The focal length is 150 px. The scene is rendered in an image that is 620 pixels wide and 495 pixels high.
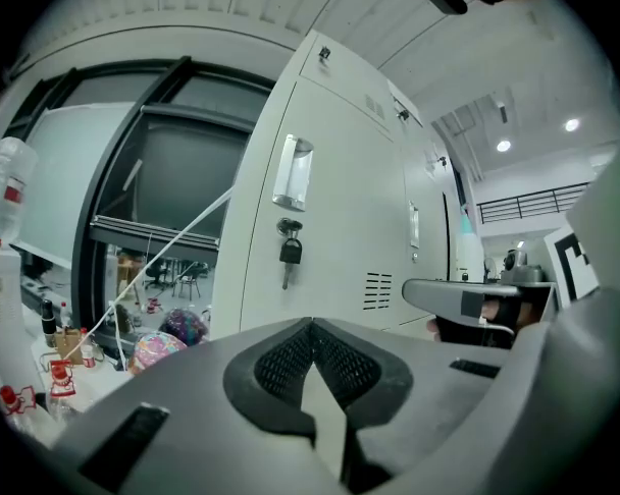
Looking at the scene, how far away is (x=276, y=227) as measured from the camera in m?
0.171

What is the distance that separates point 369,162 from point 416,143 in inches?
13.08

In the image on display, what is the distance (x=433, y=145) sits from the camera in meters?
0.492

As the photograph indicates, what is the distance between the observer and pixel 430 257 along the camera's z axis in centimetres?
34.6

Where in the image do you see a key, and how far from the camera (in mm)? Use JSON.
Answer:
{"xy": [290, 251], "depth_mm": 162}

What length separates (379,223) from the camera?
252 millimetres

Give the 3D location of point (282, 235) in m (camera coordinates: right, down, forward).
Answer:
(-0.031, -0.013, 0.173)

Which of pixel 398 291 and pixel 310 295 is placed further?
pixel 398 291

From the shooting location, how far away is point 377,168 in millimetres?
263

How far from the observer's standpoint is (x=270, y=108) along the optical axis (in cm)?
17.2

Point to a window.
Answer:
(161, 187)

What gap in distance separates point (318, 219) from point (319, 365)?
158mm

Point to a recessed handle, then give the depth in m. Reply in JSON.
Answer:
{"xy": [294, 173], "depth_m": 0.183}

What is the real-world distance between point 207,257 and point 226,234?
0.721m

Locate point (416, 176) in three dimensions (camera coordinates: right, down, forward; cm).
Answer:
(29.0, -19.2, 34.5)

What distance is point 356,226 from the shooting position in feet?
0.739

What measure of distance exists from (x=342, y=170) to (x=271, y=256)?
16.8 centimetres

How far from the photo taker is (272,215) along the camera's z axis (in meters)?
0.169

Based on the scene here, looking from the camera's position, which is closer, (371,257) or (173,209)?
(371,257)

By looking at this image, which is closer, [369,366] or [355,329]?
[369,366]
